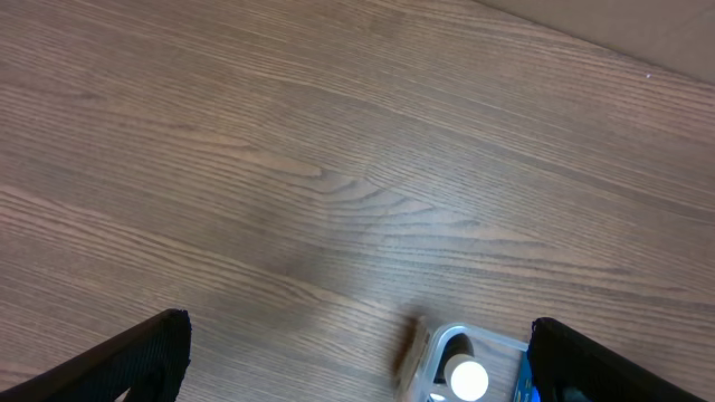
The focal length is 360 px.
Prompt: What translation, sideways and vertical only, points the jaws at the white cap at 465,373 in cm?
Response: 8.2 centimetres right; 16.9 centimetres down.

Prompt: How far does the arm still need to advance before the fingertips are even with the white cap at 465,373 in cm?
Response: 12.1 centimetres.

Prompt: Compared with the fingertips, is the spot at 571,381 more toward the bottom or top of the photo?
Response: Bottom.

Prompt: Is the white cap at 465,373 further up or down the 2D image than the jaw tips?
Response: Down.

